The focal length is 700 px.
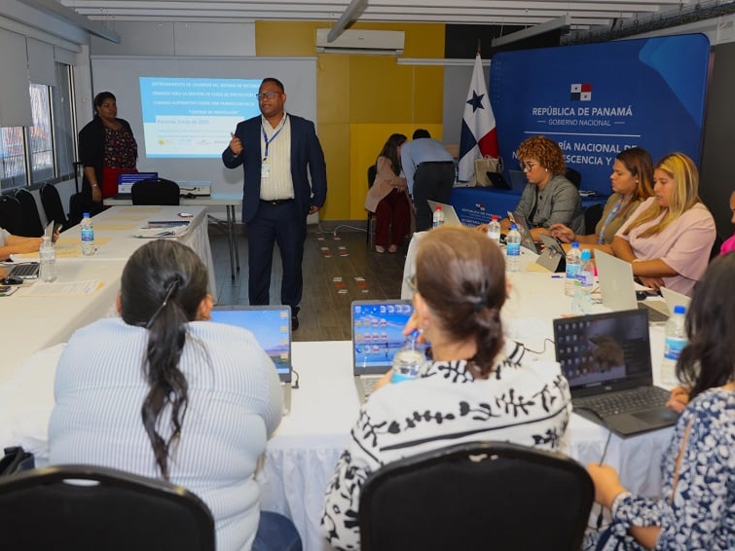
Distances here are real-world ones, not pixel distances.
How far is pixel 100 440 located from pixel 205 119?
318 inches

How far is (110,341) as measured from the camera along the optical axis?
141 cm

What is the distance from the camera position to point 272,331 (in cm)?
207

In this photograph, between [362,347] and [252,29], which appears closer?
[362,347]

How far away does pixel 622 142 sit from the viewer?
7127 millimetres

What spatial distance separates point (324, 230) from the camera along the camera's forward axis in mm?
9411

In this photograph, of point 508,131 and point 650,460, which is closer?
point 650,460

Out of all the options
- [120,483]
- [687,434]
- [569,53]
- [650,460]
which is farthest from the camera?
[569,53]

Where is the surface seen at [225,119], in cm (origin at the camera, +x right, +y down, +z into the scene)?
(-181, -199, 894)

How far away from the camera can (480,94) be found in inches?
345

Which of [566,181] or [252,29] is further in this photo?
[252,29]

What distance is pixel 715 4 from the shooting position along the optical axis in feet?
21.3

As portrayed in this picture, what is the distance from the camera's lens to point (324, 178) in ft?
16.3

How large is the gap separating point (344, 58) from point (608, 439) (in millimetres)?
8170

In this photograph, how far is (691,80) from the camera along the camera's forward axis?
6424 millimetres

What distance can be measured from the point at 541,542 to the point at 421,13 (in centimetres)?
732

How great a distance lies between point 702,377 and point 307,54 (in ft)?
27.8

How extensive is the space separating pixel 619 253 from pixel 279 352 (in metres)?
2.34

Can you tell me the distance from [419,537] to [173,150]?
839 cm

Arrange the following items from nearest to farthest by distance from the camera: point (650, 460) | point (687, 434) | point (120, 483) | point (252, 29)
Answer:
point (120, 483), point (687, 434), point (650, 460), point (252, 29)

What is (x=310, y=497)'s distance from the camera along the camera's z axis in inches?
75.0

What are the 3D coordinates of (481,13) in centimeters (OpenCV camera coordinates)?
(123, -285, 767)

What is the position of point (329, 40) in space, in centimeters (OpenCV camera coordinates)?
(-46, -282, 844)
